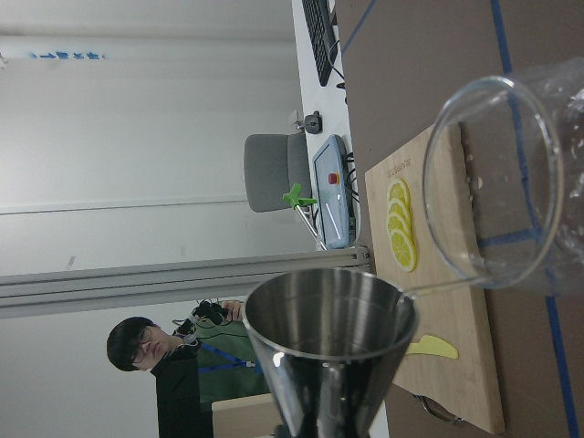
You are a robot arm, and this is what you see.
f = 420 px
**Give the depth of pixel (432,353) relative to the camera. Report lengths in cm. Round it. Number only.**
51

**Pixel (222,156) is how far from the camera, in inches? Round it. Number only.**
108

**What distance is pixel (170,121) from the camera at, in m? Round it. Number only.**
2.74

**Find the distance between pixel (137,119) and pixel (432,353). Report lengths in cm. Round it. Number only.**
261

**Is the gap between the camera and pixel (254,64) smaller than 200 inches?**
yes

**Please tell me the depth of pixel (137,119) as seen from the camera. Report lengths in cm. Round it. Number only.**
270

